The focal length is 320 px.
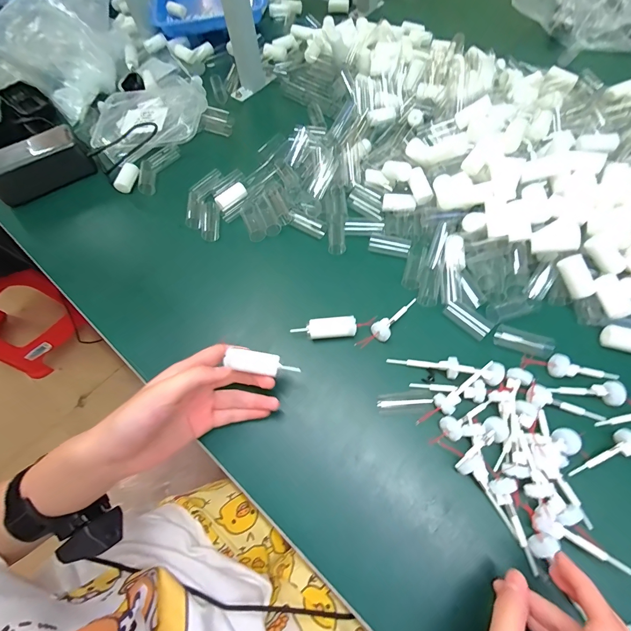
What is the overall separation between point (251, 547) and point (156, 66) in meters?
0.82

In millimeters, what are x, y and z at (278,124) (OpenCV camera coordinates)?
(-62, -316, 536)

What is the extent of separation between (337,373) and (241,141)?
417 millimetres

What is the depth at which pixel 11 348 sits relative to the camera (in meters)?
1.00

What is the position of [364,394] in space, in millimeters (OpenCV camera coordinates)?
(48, 77, 318)

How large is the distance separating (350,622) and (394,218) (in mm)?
463

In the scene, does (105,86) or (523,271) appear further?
(105,86)

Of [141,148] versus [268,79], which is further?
[268,79]

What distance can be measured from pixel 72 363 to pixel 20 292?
0.33 metres

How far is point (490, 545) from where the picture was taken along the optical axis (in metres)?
0.26

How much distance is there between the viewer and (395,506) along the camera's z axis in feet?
0.91

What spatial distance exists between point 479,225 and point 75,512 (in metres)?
0.49

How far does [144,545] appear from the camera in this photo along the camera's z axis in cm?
38.8

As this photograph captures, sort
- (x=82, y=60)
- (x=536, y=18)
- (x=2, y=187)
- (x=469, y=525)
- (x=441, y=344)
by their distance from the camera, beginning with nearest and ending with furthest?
(x=469, y=525), (x=441, y=344), (x=2, y=187), (x=82, y=60), (x=536, y=18)

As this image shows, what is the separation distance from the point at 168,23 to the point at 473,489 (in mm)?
926

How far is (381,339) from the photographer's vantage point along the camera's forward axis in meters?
0.34

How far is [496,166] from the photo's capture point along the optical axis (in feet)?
1.21

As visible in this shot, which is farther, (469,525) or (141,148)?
(141,148)

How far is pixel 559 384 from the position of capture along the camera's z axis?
0.32m

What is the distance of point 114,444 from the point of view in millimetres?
239

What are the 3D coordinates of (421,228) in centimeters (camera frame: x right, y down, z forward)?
(12.8, -10.5, 39.3)

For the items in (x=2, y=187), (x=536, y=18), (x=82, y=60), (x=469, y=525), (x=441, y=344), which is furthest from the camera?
(x=536, y=18)

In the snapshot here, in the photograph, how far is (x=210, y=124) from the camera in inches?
20.46
